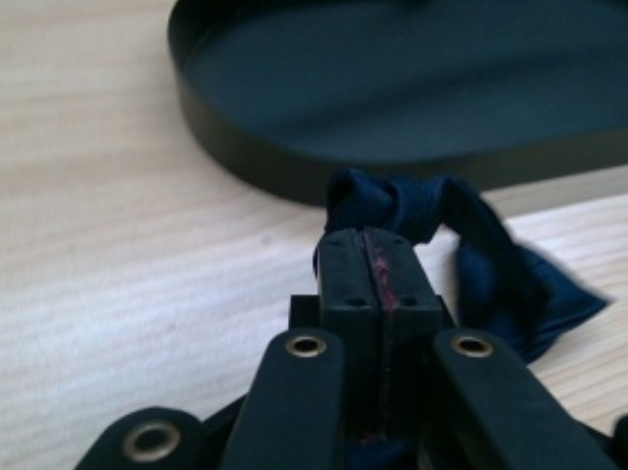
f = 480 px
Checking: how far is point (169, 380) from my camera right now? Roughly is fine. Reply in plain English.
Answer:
Depth: 15 cm.
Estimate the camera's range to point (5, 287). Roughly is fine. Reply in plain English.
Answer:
Somewhere near 16 cm.
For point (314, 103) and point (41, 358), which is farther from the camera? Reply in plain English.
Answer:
The farther one is point (314, 103).
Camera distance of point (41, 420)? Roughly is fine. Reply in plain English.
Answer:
14 cm.
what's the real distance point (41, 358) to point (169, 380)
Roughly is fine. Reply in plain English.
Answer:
Roughly 4 cm in a straight line.
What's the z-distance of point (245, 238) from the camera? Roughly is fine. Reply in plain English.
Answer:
The camera is 18 cm from point (245, 238).
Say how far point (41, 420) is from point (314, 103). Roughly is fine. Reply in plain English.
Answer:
~16 cm
